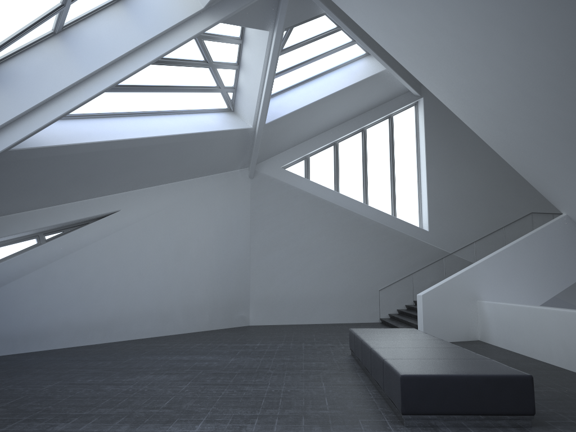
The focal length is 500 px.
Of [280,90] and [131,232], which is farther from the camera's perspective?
[280,90]

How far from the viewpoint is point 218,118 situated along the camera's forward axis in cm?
1674

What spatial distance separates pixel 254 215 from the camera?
19.2 meters

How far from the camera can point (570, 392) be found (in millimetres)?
7296

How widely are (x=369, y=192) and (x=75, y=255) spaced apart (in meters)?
12.4

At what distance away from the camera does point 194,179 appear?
55.3ft

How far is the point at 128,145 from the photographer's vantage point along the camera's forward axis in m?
13.3

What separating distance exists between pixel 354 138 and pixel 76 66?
13.0 meters

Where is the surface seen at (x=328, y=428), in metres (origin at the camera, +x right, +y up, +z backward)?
(0.45, -2.35, -5.51)

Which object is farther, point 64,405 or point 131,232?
point 131,232

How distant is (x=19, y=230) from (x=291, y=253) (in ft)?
32.7

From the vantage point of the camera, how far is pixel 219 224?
17.6 m

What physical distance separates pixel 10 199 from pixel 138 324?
494cm

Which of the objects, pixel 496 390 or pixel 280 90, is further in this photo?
pixel 280 90

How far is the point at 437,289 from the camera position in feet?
44.1

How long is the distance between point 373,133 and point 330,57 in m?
4.26

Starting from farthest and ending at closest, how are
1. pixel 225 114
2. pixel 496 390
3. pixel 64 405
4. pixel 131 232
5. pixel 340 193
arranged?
pixel 340 193, pixel 225 114, pixel 131 232, pixel 64 405, pixel 496 390

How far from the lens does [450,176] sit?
70.7 feet

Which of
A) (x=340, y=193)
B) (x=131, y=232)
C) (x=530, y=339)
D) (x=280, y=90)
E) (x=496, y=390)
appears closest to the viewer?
(x=496, y=390)

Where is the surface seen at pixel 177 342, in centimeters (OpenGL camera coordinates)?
(-296, -340, -1337)

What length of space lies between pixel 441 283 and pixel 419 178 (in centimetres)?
907

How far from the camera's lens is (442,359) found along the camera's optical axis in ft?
22.2

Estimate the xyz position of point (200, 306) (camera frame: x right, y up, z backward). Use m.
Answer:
(-2.89, -2.98, -16.48)
